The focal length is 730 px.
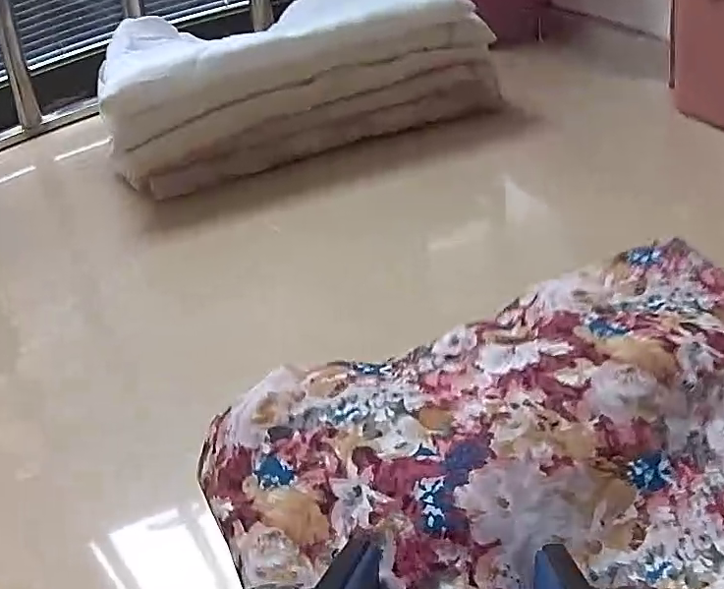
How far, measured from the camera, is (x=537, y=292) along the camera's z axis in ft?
0.79

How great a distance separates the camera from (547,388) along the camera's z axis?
184 millimetres

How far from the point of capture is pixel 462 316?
0.31 metres

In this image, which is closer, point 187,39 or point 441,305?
point 441,305

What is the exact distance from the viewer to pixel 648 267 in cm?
23.7

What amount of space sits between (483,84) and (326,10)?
0.13 metres

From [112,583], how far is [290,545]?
84 mm

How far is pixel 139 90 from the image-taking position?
416 millimetres

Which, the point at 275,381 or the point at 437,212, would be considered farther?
the point at 437,212

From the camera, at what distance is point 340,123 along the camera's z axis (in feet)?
1.55

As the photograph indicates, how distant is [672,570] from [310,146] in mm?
378

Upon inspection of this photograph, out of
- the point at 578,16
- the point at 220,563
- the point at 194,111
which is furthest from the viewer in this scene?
the point at 578,16

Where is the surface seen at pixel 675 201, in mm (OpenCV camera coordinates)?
(167, -54, 369)

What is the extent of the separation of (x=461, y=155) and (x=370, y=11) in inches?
4.46

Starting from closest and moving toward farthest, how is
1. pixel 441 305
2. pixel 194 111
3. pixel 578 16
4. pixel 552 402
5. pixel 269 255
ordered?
pixel 552 402
pixel 441 305
pixel 269 255
pixel 194 111
pixel 578 16

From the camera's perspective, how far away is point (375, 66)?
0.46 m

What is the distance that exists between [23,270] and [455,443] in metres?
0.34

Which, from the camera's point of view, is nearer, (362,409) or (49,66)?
(362,409)

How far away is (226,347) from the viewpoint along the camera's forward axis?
12.34 inches

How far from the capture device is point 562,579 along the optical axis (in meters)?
0.11

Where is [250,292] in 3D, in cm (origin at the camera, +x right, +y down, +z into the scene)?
(-5.3, -0.2, 34.9)

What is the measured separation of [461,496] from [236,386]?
0.15m

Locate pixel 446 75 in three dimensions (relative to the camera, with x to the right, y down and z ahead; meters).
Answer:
(0.054, -0.150, 0.482)
